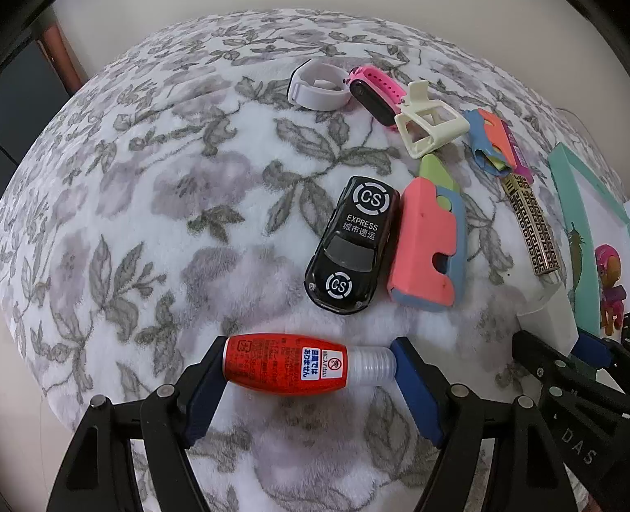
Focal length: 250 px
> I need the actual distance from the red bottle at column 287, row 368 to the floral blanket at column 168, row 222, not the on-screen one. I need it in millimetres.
Looks like 115 millimeters.
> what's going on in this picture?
a black gripper is positioned around a small red bottle on a fluffy white and grey floral cover, with a toy car, wrist bands and other small colourful items scattered nearby.
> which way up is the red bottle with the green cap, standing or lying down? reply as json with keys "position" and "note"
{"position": "lying down", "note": "the cap is clear or whitish, not green"}
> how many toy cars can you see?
just one
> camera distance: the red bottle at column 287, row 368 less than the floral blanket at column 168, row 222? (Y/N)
Y.
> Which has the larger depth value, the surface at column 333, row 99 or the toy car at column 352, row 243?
I think the surface at column 333, row 99.
